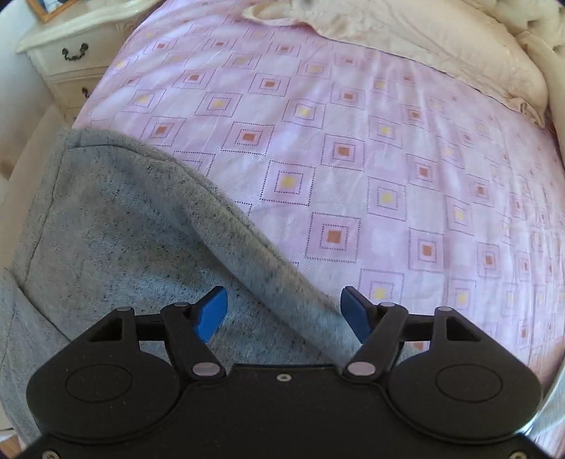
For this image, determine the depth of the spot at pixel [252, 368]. 6.2 cm.
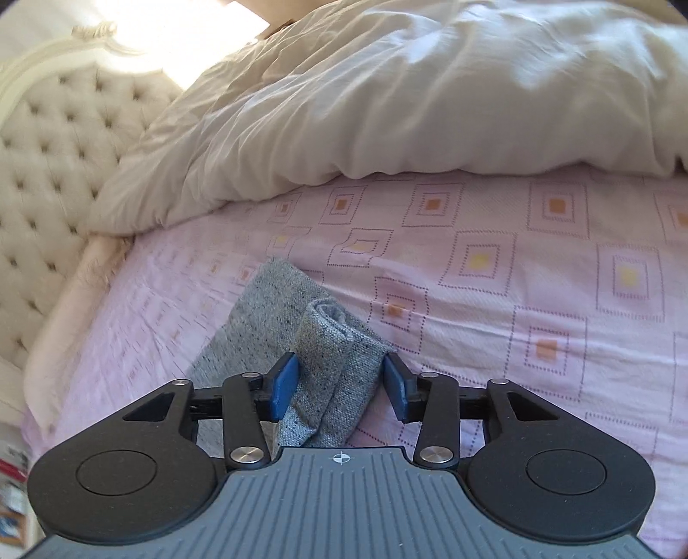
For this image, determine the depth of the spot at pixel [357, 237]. 22.0 cm.
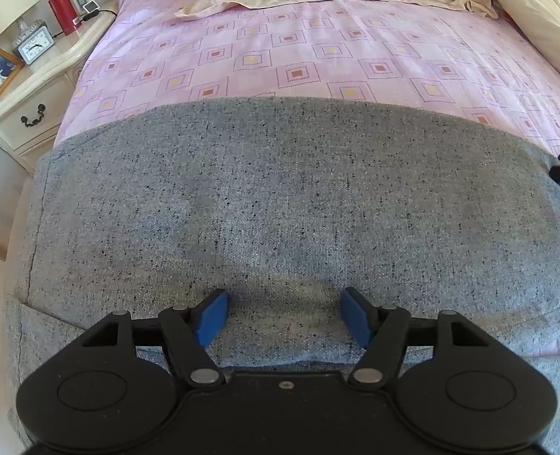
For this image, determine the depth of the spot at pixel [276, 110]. 20.2 cm.
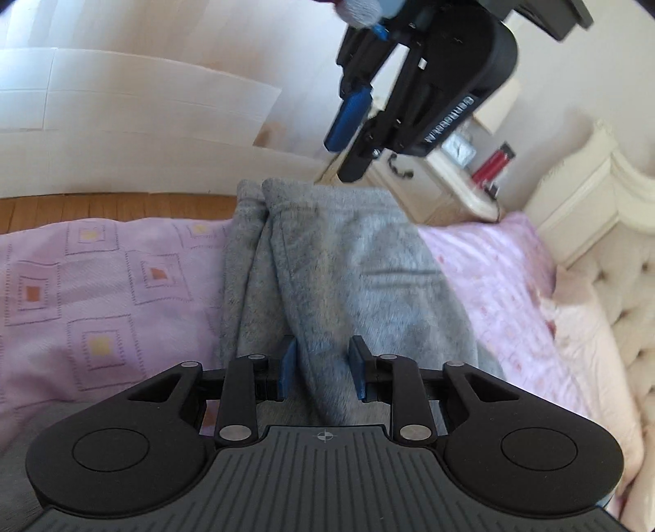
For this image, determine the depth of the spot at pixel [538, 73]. 79.3 cm.
